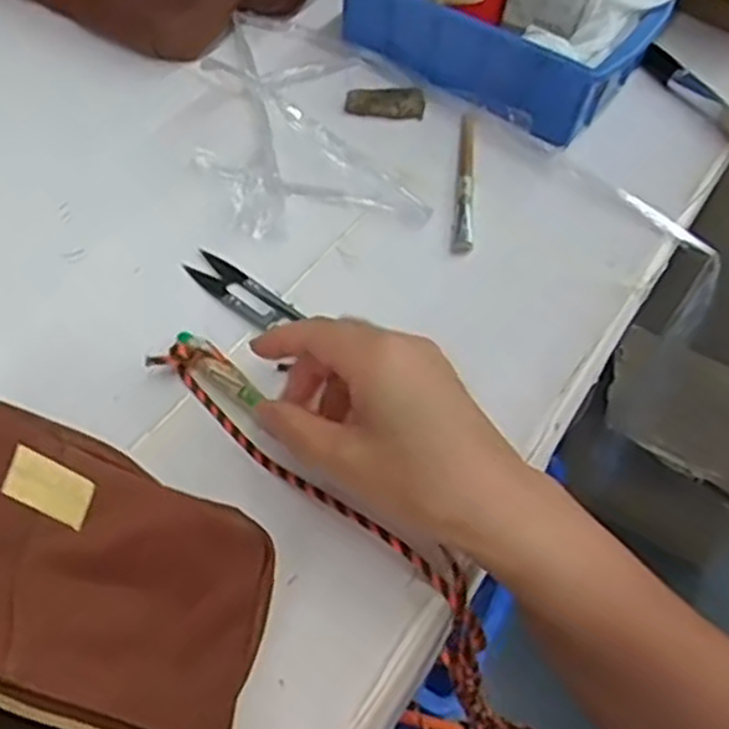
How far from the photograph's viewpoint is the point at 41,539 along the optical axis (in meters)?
0.247

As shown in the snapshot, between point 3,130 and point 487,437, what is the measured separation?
378 millimetres

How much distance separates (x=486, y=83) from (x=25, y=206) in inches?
12.00

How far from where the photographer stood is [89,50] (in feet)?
1.918

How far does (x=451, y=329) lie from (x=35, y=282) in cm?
23.7

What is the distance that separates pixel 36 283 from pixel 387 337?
8.98 inches

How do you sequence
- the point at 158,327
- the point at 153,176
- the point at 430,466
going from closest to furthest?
the point at 430,466
the point at 158,327
the point at 153,176

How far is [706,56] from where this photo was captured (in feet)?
2.327

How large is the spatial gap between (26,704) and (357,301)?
301 mm

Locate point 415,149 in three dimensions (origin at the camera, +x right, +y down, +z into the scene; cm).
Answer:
(3.3, -14.0, 55.4)

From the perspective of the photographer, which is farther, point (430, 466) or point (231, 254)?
point (231, 254)

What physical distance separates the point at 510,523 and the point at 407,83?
0.373 meters

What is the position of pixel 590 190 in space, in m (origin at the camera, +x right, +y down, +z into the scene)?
(0.140, -0.109, 0.543)

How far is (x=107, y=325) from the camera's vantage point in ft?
1.509

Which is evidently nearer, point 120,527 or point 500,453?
point 120,527

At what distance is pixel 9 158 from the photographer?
0.511 m

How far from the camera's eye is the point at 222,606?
29.3cm

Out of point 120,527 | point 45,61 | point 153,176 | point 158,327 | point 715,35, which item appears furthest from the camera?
point 715,35

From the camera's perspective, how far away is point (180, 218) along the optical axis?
1.621 feet

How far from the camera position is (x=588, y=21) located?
0.578 m

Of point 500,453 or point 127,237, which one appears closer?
point 500,453

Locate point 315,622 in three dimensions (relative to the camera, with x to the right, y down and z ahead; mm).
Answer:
(-21, 108, 360)

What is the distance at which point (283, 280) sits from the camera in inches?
18.74
